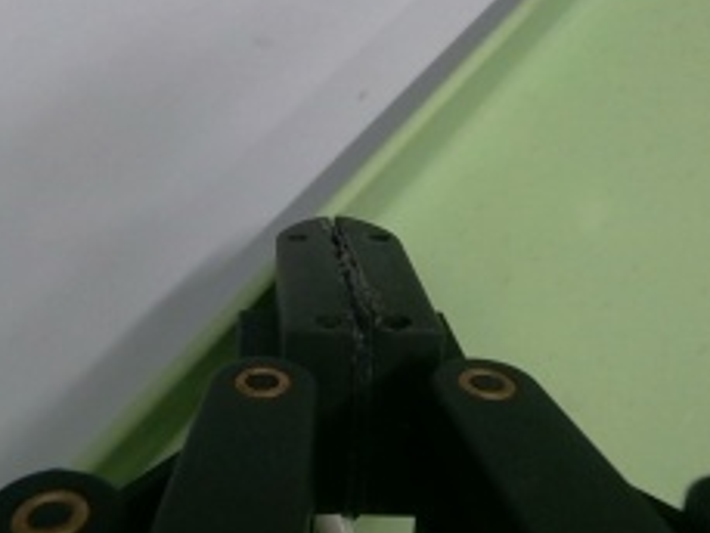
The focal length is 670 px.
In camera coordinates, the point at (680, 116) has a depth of 15 cm.
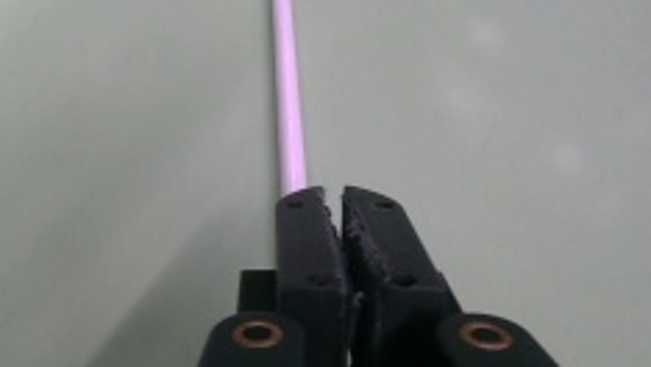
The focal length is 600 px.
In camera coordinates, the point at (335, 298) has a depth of 7 cm.
